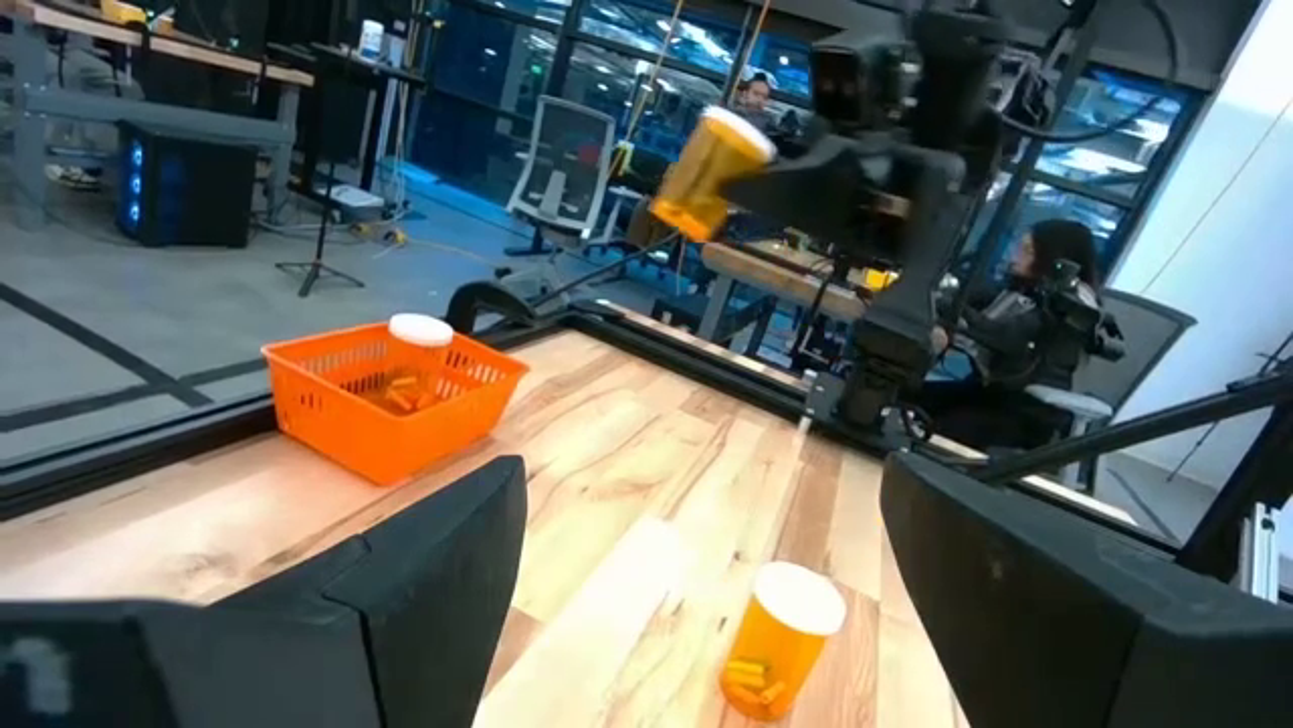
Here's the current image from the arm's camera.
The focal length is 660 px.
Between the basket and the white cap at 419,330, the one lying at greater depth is the white cap.
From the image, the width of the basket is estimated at 15.7 centimeters.
